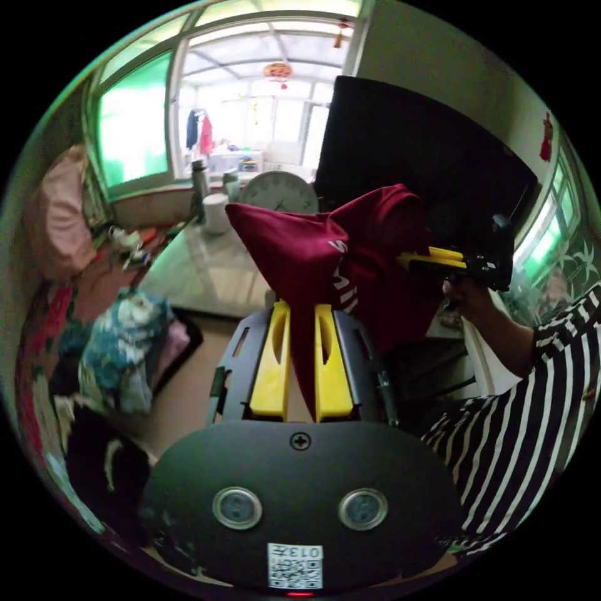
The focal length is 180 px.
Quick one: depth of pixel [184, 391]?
312 millimeters
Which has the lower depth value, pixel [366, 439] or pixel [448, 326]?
Pixel [366, 439]
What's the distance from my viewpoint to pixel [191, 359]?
354 millimeters
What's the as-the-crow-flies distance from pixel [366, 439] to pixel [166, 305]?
520 millimeters
